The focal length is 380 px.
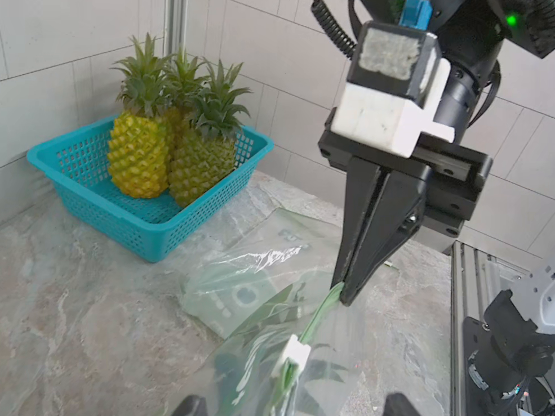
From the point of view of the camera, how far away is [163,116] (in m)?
0.628

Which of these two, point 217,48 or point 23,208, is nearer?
point 23,208

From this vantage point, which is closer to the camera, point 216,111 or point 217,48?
point 216,111

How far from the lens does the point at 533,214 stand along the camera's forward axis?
722mm

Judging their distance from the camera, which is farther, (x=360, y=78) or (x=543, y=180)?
(x=543, y=180)

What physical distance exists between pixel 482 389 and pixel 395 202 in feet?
1.508

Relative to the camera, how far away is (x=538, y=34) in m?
0.218

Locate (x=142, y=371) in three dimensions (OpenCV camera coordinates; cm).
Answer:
(-16.1, 18.4, 47.5)

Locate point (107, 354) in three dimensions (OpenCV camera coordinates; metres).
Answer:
(-0.206, 0.167, 0.481)

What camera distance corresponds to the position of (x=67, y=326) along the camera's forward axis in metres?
0.498

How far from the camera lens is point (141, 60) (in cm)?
57.7

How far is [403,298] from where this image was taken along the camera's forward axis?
654mm

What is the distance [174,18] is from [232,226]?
0.424 metres

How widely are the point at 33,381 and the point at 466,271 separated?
2.332 ft

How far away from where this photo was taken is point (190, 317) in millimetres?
543

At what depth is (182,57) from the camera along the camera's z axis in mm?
662

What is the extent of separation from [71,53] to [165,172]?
0.224 meters

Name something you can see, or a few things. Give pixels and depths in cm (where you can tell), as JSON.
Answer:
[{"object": "white slider", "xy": [295, 350]}, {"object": "teal basket", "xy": [123, 217], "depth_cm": 51.2}]
